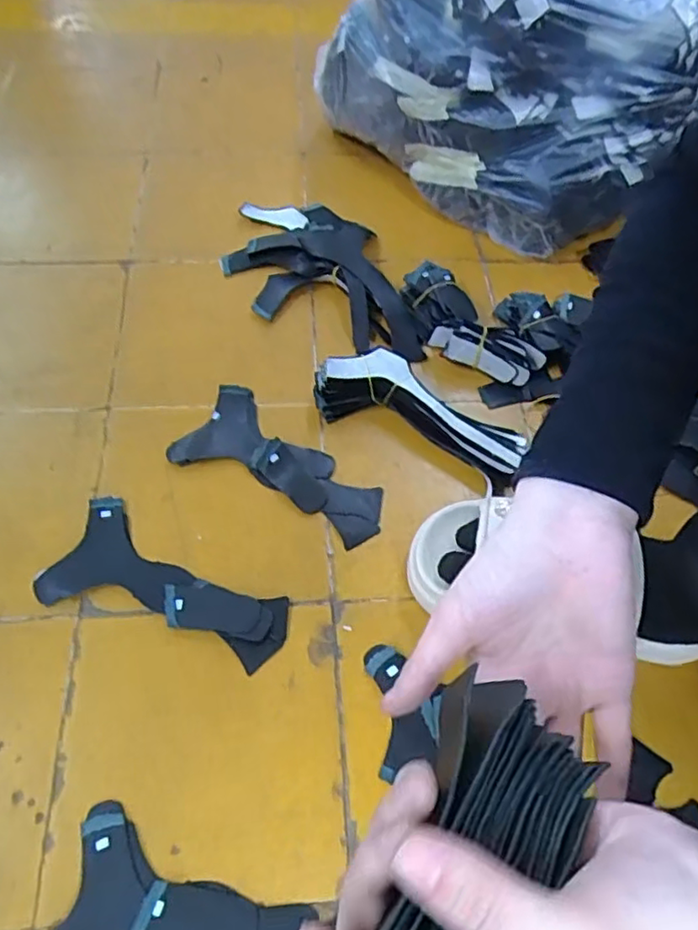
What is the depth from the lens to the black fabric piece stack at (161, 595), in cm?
50.9
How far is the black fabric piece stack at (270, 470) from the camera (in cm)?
57.0
